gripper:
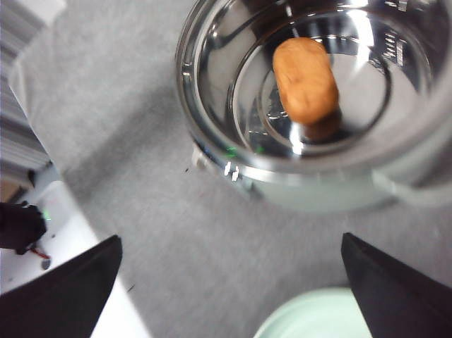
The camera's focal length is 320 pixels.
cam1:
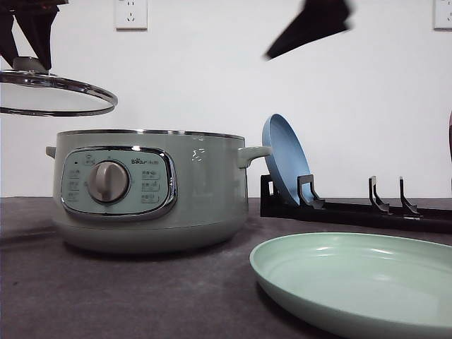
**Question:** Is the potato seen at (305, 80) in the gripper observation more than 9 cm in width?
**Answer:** no

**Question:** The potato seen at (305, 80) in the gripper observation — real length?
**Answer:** I'd put the potato seen at (305, 80) in the gripper observation at 8.4 cm.

